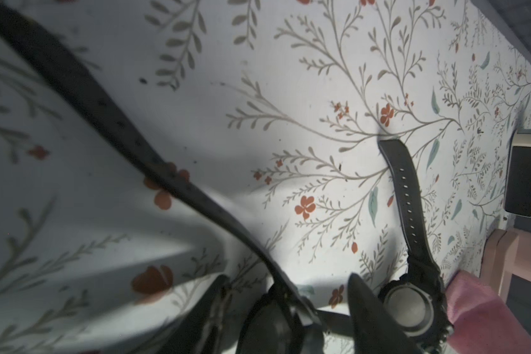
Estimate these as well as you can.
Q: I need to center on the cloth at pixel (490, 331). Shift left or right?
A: right
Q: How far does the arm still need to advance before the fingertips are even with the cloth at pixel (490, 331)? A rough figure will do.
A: 9 cm
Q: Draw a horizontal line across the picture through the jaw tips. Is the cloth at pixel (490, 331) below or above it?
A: below
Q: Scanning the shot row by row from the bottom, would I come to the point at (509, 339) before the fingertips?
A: yes
